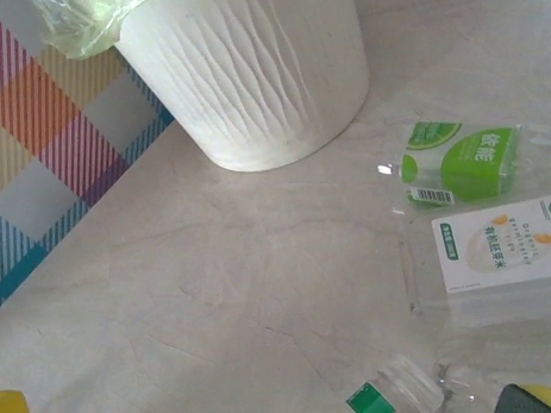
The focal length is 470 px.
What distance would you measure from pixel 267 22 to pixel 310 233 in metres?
0.187

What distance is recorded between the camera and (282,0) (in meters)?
0.386

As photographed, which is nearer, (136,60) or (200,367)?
(200,367)

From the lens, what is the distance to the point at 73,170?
651 mm

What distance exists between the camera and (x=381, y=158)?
1.520 ft

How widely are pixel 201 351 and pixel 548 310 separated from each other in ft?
0.878

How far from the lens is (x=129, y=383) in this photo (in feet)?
1.352

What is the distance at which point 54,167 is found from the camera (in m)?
0.631

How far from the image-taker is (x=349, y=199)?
44.7 centimetres

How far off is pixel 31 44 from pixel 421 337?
1.806 ft

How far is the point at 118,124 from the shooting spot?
68.1 cm

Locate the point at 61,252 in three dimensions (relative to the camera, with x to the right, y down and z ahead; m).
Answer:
(-0.273, 0.059, 0.580)

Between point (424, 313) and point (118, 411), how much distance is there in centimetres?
27.8

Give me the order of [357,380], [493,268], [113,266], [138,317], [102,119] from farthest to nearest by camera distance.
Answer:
1. [102,119]
2. [113,266]
3. [138,317]
4. [357,380]
5. [493,268]

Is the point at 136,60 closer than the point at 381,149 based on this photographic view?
Yes

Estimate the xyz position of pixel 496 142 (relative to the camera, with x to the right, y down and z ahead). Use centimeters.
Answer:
(16.1, -4.6, 35.1)

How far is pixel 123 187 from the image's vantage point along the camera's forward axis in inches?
24.21
